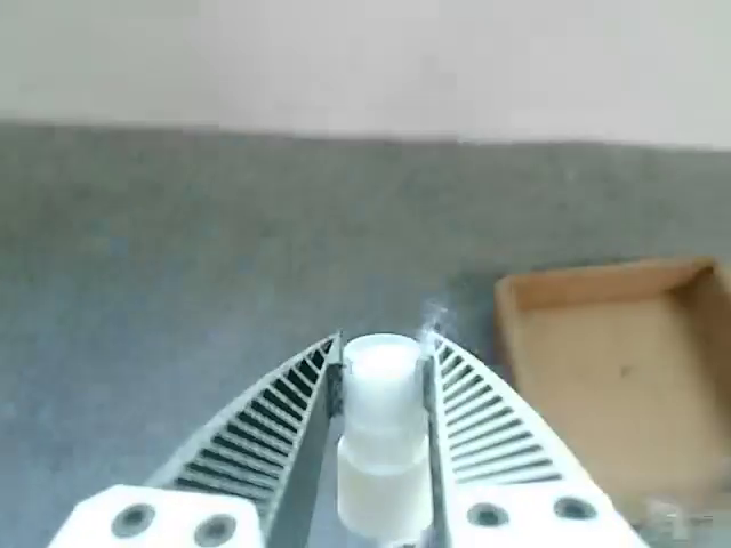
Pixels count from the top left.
I wonder if the surface at (272, 187) is further away from the camera than the surface at (408, 452). (yes/no)
Yes

Give the depth of the surface at (398, 135) relative to the camera. Tell me briefly.
Roughly 18.2 inches from the viewpoint.

Checking: how far is the surface at (251, 249) from my camera right now? Tell me briefly.
Approximately 16.2 inches.

